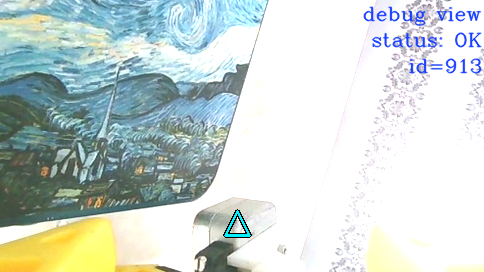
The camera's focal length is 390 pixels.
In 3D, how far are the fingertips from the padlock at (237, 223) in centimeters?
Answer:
Approximately 7.3 centimetres.
